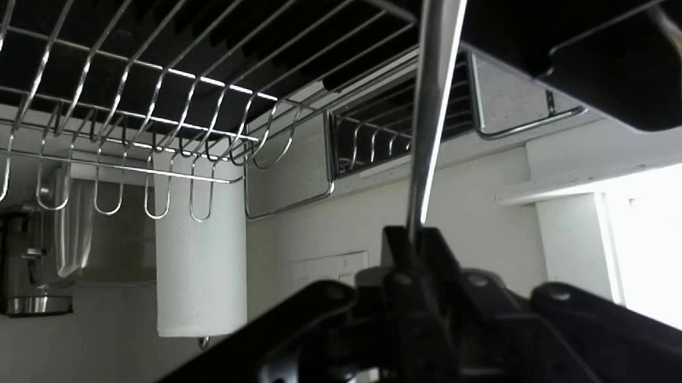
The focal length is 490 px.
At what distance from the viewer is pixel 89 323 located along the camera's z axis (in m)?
1.21

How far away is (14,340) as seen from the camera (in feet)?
3.68

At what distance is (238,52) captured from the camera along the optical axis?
34.2 cm

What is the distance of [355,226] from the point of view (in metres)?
0.71

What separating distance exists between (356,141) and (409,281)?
370 millimetres

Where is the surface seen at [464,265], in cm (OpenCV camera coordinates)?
(14.5, 8.7, 58.0)

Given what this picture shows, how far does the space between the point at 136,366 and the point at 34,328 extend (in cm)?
25.8

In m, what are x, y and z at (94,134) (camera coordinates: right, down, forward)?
(-0.242, -0.056, 0.470)

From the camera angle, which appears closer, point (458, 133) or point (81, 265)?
point (458, 133)

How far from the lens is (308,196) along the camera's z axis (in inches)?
18.20

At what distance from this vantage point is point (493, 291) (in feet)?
0.41

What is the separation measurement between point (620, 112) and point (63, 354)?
132.9cm

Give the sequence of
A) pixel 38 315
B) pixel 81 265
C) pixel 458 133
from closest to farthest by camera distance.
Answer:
pixel 458 133, pixel 81 265, pixel 38 315

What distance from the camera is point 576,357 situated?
9.2cm

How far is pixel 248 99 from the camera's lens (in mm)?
418

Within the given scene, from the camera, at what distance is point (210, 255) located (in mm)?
594

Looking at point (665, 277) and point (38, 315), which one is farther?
point (38, 315)

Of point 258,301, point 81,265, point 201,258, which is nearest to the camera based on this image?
point 201,258

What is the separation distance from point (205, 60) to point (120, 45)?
57 millimetres

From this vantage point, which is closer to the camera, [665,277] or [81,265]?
[665,277]

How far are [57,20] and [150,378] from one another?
107.7 cm

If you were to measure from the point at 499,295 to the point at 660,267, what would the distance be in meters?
0.45

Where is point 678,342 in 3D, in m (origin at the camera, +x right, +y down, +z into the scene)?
(0.070, 0.032, 0.104)
